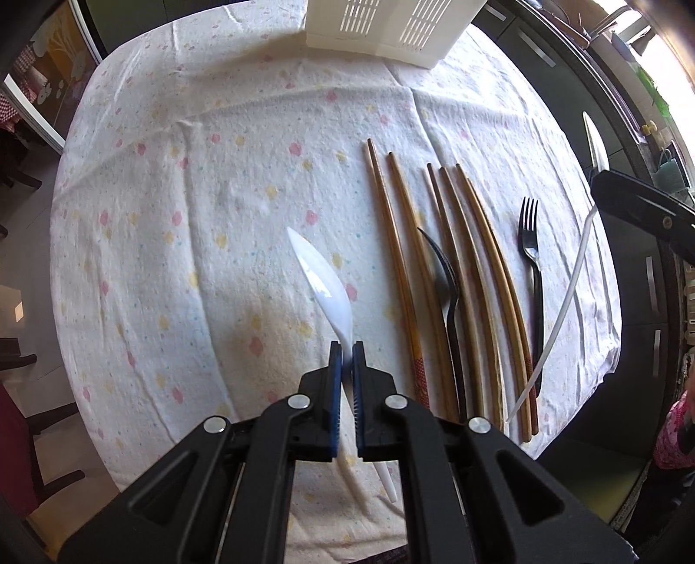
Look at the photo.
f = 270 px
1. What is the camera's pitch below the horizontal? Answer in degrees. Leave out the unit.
76
